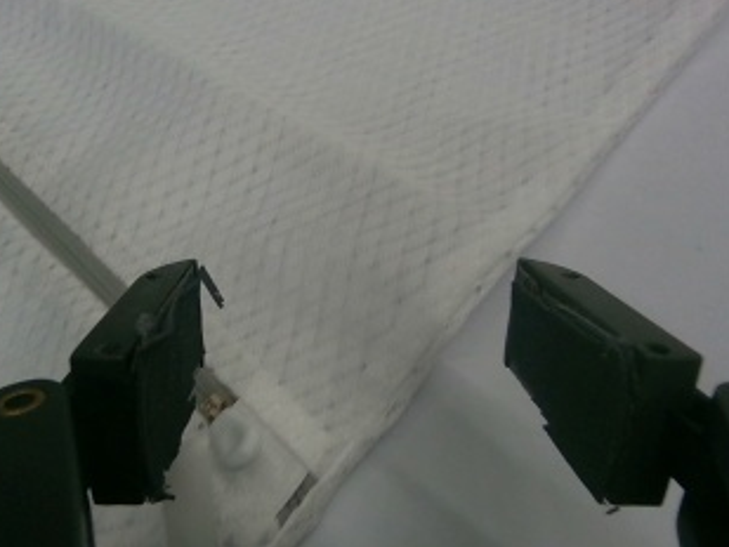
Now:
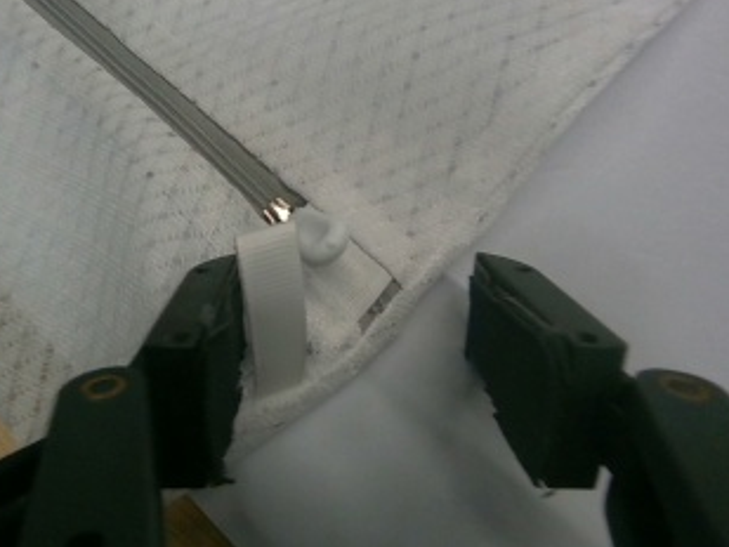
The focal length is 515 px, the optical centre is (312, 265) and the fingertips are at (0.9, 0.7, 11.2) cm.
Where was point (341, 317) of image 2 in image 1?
[261, 511]
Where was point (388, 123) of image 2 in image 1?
[308, 327]
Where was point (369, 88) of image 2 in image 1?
[293, 297]
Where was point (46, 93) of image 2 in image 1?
[22, 295]
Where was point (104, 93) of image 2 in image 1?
[72, 296]
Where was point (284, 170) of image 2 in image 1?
[219, 368]
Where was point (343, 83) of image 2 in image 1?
[271, 293]
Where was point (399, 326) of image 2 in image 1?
[317, 517]
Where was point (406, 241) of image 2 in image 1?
[323, 435]
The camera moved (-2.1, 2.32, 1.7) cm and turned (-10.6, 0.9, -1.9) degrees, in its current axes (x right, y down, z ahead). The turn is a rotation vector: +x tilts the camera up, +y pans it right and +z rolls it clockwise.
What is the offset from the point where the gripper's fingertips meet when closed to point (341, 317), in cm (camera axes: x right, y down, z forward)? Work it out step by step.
Same point in image 1: (261, 511)
Lens distortion: small
With the camera's turn undone = (261, 511) rotated by (10.6, -0.9, 1.9) degrees = (250, 401)
Shift in x = 250 − 341 = -91 px
Pixels from centre = 250 − 312 = -62 px
Depth = (focal length × move right − pixels from centre × move ahead) / shift = (515 × (-2.1) − (-62) × 1.7) / (-91) = (-1081.5 − (-105.4)) / (-91) = -976.1 / (-91) = 10.7 cm
Right of the camera = (x − centre x) × depth / focal length = (341 − 312) × 10.7 / 515 = 0.6 cm
Down from the camera = (y − centre y) × depth / focal length = (317 − 265) × 10.7 / 515 = 1.1 cm
Offset = (right, down, depth) − fingertips = (0.6, 1.1, 10.7) − (0.9, 0.7, 11.2) = (-0.3, 0.4, -0.5) cm
Between the fingers? yes
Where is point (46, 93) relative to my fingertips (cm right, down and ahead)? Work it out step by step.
Same point in image 1: (22, 295)
Lens distortion: small
With the camera's turn undone = (22, 295) rotated by (10.6, -0.9, 1.9) degrees = (10, 189)
Shift in y = 189 − 93 = 96 px
Pixels from centre = 189 − 265 = -76 px
Depth = (focal length × move down − pixels from centre × move ahead) / shift = (515 × 2.32 − (-76) × 1.7) / 96 = (1194.8 − (-129.2)) / 96 = 1324 / 96 = 13.8 cm
Right of the camera = (x − centre x) × depth / focal length = (46 − 312) × 13.8 / 515 = -7.1 cm
Down from the camera = (y − centre y) × depth / focal length = (93 − 265) × 13.8 / 515 = -4.6 cm
Offset = (right, down, depth) − fingertips = (-7.1, -4.6, 13.8) − (0.9, 0.7, 11.2) = (-8.0, -5.3, 2.6) cm
Between the fingers? no
